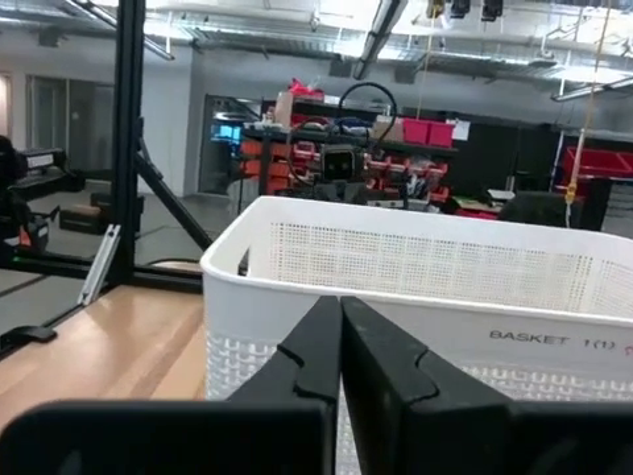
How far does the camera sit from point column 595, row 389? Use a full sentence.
Relative to the camera, point column 595, row 389 sits at a depth of 17cm.

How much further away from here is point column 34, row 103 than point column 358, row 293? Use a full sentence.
How much farther point column 34, row 103 is than point column 358, row 293 from the camera: 424cm.

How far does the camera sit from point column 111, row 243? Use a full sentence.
The estimated depth of point column 111, row 243 from the camera is 69cm.

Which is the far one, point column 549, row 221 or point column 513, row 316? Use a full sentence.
Of the pair point column 549, row 221 and point column 513, row 316, the one farther out is point column 549, row 221.

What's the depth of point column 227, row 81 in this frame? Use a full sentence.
Point column 227, row 81 is at a depth of 455cm.

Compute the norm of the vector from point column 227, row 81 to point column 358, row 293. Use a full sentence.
distance from point column 227, row 81 to point column 358, row 293 is roughly 481cm

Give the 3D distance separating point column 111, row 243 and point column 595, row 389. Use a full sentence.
A string stretched from point column 111, row 243 to point column 595, row 389 would measure 69cm.

